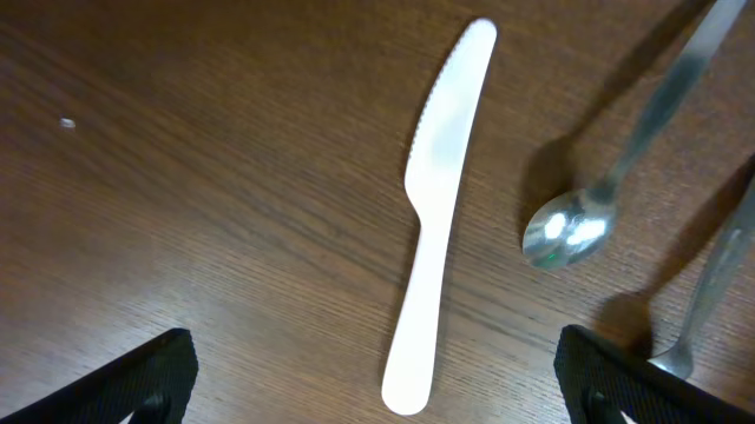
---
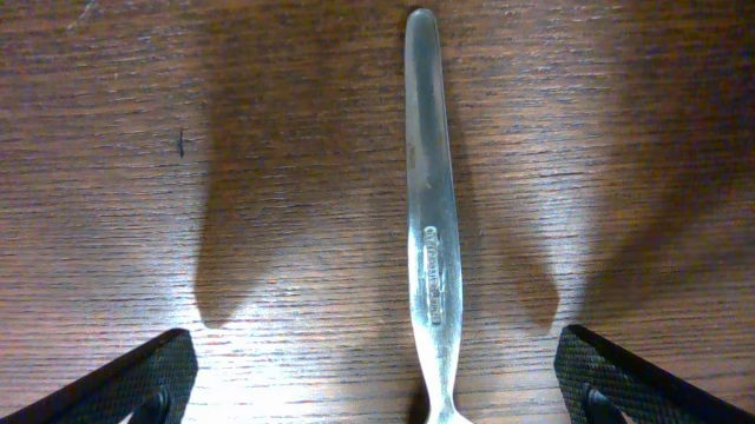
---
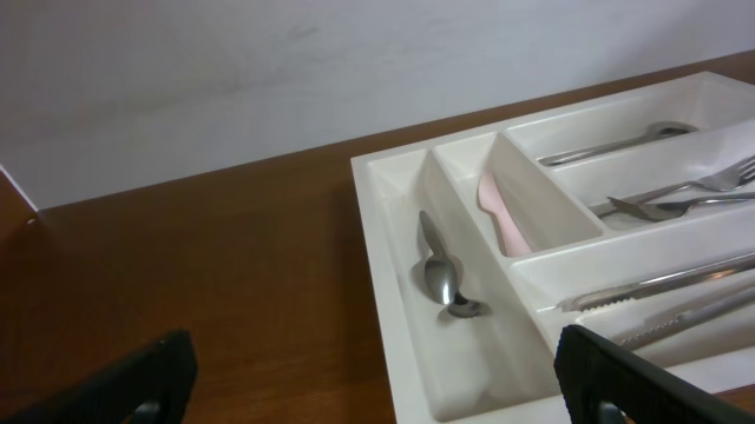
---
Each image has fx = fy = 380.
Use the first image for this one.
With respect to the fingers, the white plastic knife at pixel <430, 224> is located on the right.
